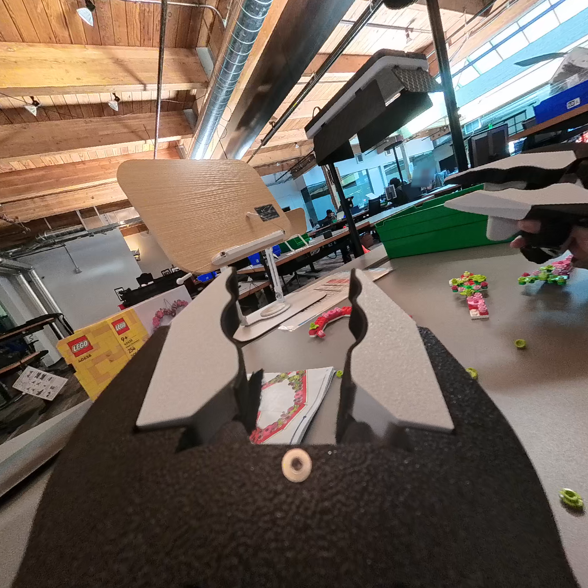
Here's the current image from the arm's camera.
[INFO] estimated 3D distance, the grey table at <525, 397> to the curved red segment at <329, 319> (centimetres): 25.6
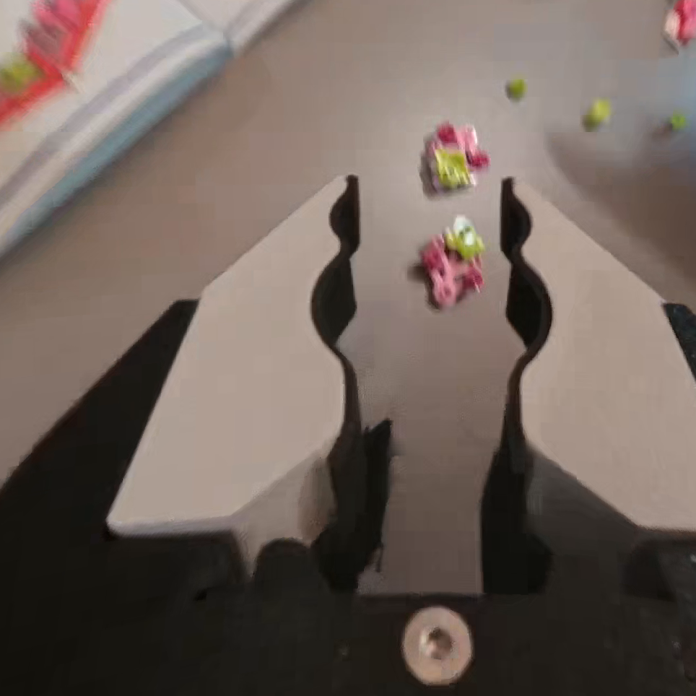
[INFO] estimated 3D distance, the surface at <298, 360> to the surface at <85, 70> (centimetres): 10.9
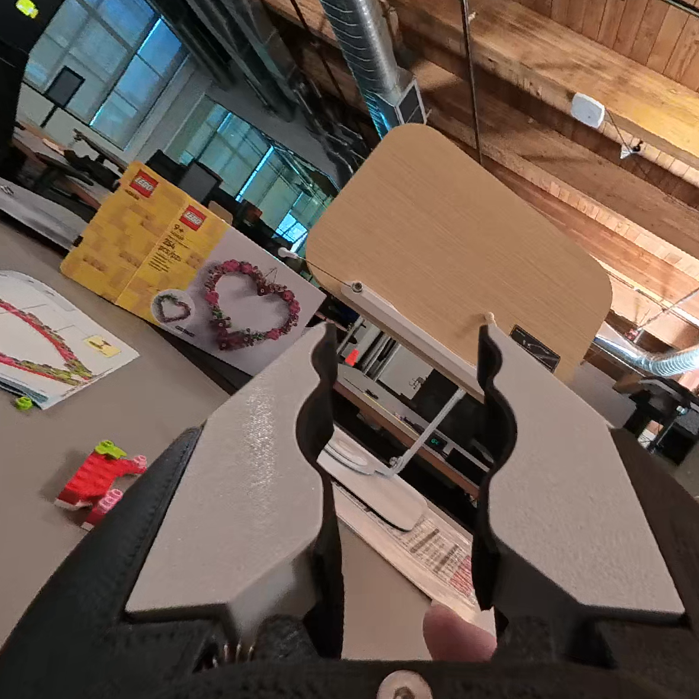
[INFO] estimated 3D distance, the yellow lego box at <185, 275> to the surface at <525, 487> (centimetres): 53.4
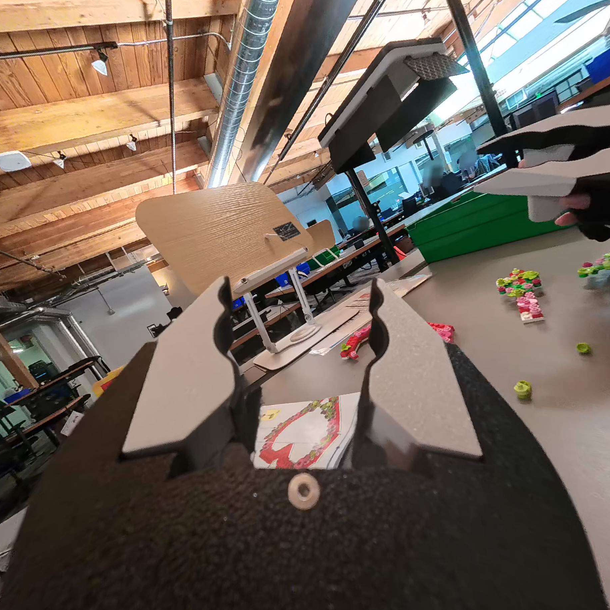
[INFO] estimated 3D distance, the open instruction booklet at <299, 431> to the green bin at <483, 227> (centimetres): 50.7
